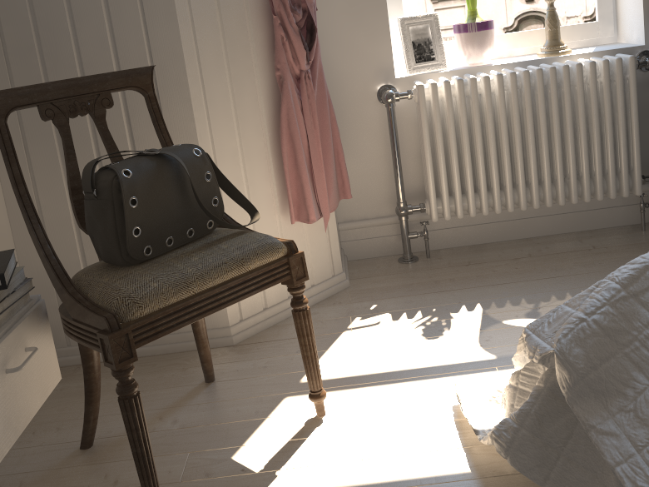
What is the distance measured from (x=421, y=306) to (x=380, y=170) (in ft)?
2.15

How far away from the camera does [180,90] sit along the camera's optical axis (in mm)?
2116

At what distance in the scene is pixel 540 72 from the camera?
2.57 meters

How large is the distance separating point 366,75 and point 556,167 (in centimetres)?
78

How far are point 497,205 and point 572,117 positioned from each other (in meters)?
0.41

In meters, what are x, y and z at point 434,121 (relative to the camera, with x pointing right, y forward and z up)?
(0.40, 2.63, 0.44)

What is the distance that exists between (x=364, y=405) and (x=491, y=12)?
5.83ft

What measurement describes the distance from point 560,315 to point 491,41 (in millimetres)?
1618

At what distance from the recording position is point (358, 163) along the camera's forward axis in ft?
9.31

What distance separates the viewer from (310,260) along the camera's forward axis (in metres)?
2.56

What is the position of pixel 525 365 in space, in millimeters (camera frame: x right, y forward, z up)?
(422, 1576, -254)

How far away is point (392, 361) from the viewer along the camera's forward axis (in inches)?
82.3

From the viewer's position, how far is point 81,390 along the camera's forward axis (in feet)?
7.19

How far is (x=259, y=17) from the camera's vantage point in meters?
2.26

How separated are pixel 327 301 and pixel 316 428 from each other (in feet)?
2.58

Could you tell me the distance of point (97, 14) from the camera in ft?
6.73

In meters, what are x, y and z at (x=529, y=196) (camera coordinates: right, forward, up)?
(0.77, 2.75, 0.18)

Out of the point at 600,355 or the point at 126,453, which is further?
the point at 126,453

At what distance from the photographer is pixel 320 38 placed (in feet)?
8.84

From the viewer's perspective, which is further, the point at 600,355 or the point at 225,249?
the point at 225,249

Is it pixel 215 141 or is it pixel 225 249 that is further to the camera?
pixel 215 141

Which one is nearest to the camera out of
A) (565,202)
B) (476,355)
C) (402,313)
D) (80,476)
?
(80,476)

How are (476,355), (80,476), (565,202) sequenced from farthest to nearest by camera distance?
(565,202), (476,355), (80,476)
